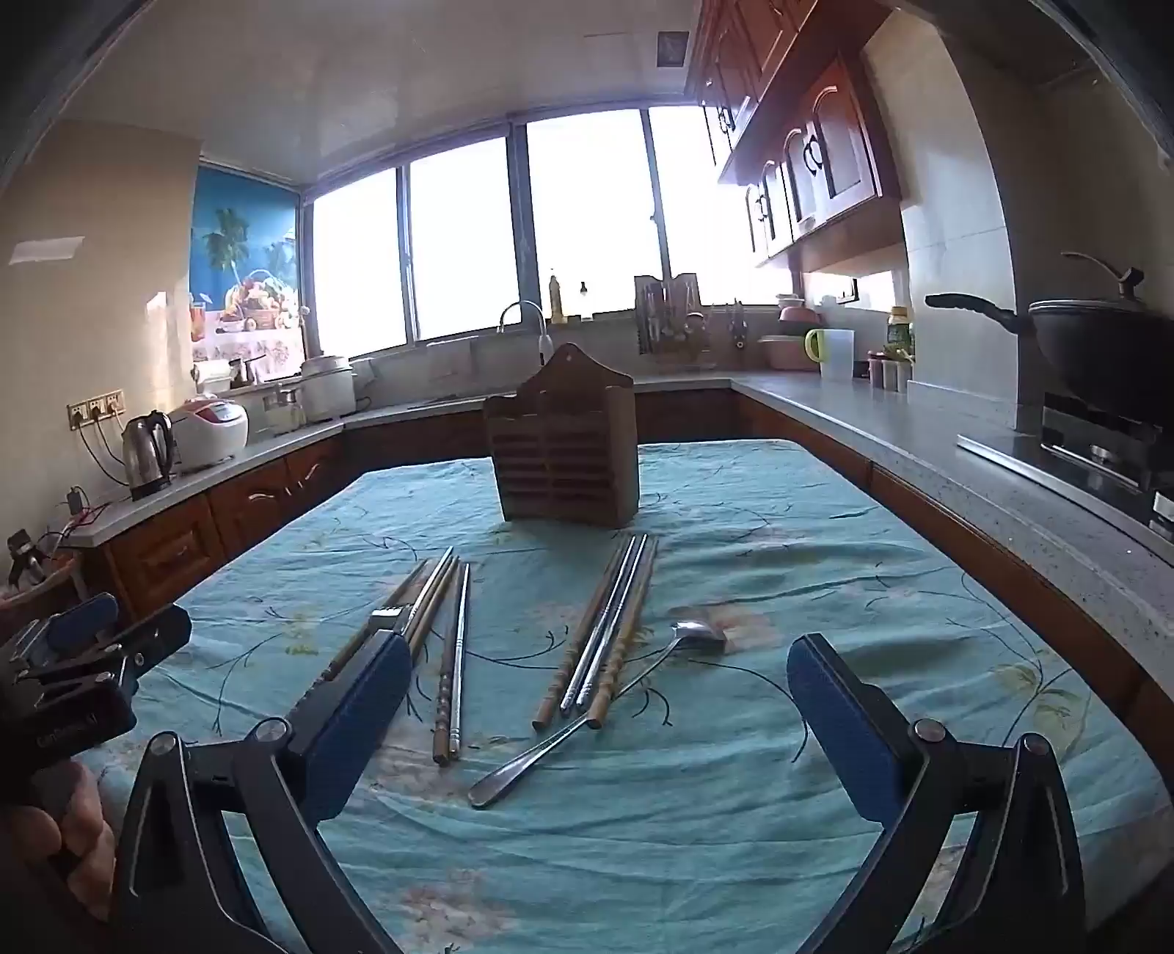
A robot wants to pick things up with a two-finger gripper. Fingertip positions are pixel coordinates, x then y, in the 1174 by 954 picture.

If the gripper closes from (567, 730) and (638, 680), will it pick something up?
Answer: No

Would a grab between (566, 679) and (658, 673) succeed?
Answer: No

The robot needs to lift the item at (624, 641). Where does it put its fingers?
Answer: [[594, 657], [643, 660]]

